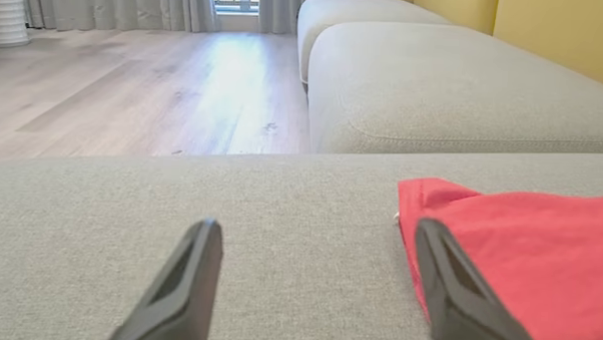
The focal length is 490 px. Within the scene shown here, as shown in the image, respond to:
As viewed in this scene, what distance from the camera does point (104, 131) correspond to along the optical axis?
5.465 feet

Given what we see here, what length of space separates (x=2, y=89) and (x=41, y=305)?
2.244 meters

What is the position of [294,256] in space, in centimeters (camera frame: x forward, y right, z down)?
(30.8, -0.4, 5.5)

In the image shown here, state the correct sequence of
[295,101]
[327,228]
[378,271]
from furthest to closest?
[295,101] > [327,228] > [378,271]

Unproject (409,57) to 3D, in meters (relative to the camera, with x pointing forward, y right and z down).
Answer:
(0.999, 0.219, -0.228)

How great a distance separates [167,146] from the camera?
5.044 ft

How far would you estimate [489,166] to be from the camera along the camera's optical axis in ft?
1.498

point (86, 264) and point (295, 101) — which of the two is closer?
point (86, 264)

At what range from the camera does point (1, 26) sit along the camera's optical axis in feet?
9.661

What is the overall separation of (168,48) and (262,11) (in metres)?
0.916

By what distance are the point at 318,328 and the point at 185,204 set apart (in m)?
0.169

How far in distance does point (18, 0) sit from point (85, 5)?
73.5 cm

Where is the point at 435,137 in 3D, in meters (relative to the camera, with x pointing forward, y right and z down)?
(0.671, 0.184, -0.044)

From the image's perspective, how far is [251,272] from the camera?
0.962 ft

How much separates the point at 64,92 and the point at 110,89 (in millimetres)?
186

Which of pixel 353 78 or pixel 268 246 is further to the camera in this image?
pixel 353 78

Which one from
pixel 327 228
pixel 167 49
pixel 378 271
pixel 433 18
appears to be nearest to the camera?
pixel 378 271

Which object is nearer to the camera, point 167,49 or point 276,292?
point 276,292

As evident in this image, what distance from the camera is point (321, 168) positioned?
449 millimetres

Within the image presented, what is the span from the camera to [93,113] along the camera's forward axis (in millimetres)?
1827

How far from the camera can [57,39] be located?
332.7cm

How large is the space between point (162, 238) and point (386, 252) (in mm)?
148

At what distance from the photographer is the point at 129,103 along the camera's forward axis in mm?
1959
